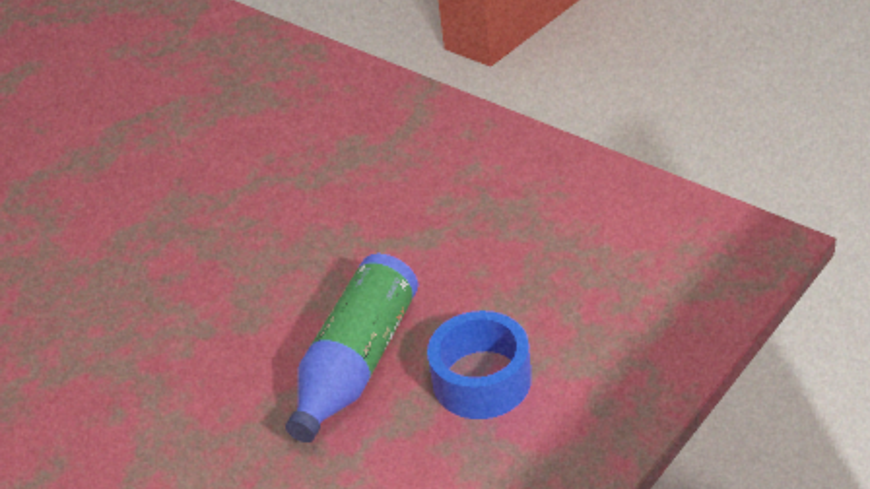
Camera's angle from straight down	48 degrees
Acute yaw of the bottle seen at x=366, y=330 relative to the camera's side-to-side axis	69 degrees
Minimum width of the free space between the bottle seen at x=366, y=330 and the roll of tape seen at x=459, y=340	4.9 cm
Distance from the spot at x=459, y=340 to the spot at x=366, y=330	9.6 cm
